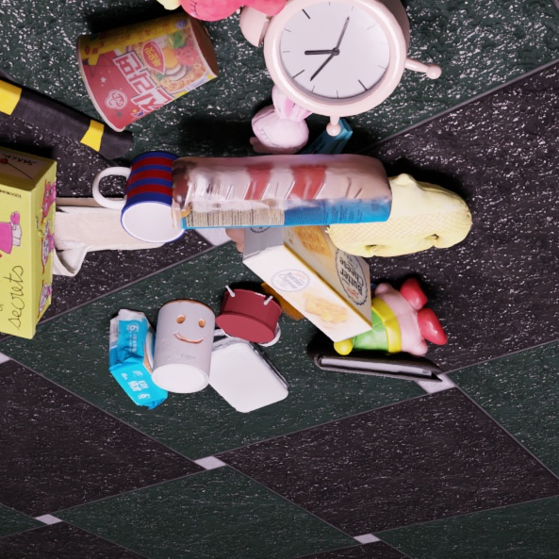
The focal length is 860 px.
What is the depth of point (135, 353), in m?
1.233
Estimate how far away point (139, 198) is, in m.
0.948
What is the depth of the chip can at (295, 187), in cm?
91.3
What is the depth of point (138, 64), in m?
0.780
